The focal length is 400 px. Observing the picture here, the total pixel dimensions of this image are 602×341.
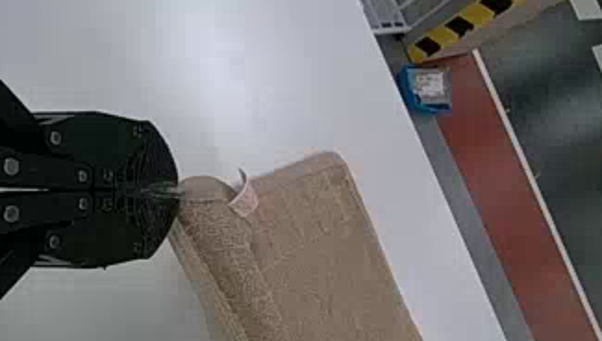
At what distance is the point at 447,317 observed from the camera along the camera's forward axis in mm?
458

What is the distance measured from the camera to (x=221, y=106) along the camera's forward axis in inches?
15.02

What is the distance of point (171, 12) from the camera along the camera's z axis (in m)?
0.38

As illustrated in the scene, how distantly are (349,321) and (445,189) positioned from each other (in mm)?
1802

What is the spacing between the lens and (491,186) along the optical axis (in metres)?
2.36

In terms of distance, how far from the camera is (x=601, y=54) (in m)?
5.64

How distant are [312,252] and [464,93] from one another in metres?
2.43

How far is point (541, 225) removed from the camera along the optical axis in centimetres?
265.3

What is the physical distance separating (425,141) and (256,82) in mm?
1766

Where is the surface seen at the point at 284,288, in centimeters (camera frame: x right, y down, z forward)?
(-1.4, 9.9, 33.3)

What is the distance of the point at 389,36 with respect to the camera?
2131mm

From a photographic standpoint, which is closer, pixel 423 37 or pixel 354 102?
pixel 354 102

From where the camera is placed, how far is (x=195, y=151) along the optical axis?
0.35 m

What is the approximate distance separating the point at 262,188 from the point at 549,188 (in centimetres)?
319.6

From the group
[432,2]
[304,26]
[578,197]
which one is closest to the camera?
[304,26]

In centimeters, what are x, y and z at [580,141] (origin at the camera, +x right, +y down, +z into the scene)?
(270.5, -27.8, 379.4)

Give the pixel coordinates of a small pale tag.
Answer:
[245,197]

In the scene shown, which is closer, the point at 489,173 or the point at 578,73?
the point at 489,173
